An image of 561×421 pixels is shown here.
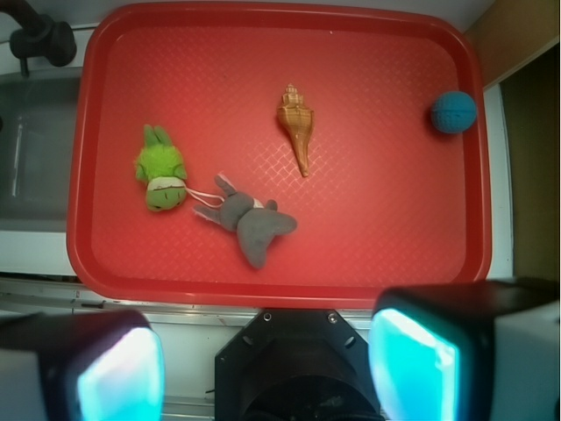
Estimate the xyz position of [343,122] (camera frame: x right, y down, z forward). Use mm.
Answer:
(75, -90, 281)

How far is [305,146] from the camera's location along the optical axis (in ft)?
0.882

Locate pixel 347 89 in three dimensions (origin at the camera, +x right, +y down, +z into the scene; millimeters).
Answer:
(81, -125, 283)

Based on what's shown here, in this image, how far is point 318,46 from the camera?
28.6 cm

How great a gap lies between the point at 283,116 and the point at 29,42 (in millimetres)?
258

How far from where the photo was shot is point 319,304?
0.851 ft

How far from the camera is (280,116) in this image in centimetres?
26.4

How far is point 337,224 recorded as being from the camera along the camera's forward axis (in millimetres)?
273

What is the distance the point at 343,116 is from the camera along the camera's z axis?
28.1 cm

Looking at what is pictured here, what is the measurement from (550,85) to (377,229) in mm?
212

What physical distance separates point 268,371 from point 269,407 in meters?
0.032

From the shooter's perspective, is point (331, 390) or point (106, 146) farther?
point (106, 146)

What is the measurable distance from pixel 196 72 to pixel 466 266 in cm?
32.6

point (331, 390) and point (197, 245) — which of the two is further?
point (197, 245)

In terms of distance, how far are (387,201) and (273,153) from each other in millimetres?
119

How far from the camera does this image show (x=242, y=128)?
27.8cm

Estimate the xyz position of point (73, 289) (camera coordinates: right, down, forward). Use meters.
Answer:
(-0.185, 0.072, 0.266)

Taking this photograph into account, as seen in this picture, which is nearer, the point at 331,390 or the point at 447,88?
the point at 331,390

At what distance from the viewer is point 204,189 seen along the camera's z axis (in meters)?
0.272

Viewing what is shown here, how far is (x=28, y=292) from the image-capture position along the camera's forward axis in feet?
0.874

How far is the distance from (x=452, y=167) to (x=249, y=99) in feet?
0.698
